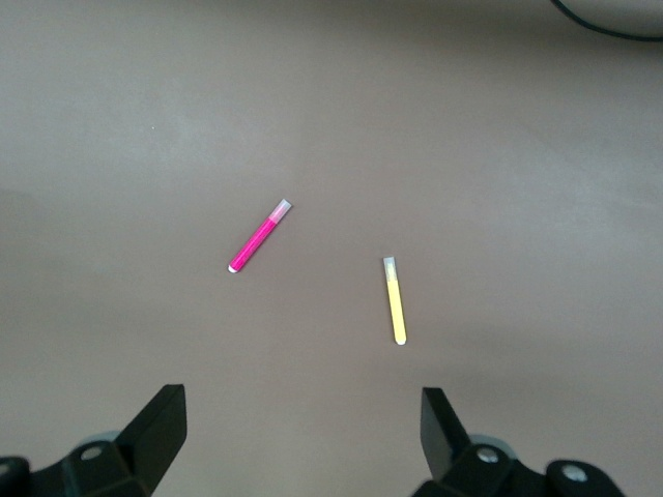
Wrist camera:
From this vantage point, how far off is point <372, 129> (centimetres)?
Looks like 57.7 cm.

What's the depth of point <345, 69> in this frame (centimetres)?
Maybe 56.9 cm.

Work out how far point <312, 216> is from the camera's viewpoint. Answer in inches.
About 23.2 in.

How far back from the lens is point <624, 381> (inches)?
About 23.9 in.

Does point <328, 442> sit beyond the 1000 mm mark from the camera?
no

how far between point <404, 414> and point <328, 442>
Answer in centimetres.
Somewhere around 12.6 cm.

